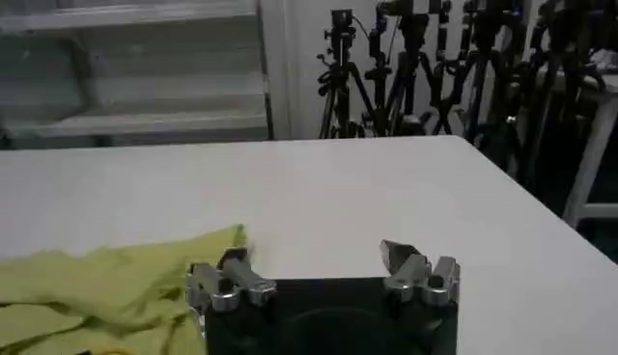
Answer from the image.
Guess how far the surface at x=408, y=207 is from the lens.
a: 79 millimetres b: 138 millimetres c: 421 millimetres d: 241 millimetres
c: 421 millimetres
Taking the surface at x=69, y=322 as the closer one, how much farther is the surface at x=75, y=40?
a: 531 millimetres b: 1108 millimetres
b: 1108 millimetres
Depth estimate for the surface at x=81, y=52, please.
a: 2367 millimetres b: 1415 millimetres c: 6629 millimetres d: 3962 millimetres
b: 1415 millimetres
Is the surface at x=256, y=251 farther from the camera than the surface at x=210, y=32, or is it the other way around?
a: the surface at x=256, y=251 b: the surface at x=210, y=32
b: the surface at x=210, y=32
Say the depth of the surface at x=282, y=229.
a: 185 millimetres b: 392 millimetres c: 41 millimetres d: 87 millimetres
b: 392 millimetres
Estimate how far the surface at x=210, y=32 lies from the surface at x=408, y=207 in the physical scene.
a: 1297 millimetres b: 564 millimetres c: 855 millimetres
a: 1297 millimetres
Distance between the surface at x=81, y=52 and the surface at x=75, y=40 please
a: 112 millimetres b: 25 millimetres c: 12 millimetres d: 52 millimetres
d: 52 millimetres
how far is it the surface at x=256, y=251 to the surface at x=282, y=229
a: 48 millimetres b: 70 millimetres
a: 48 millimetres
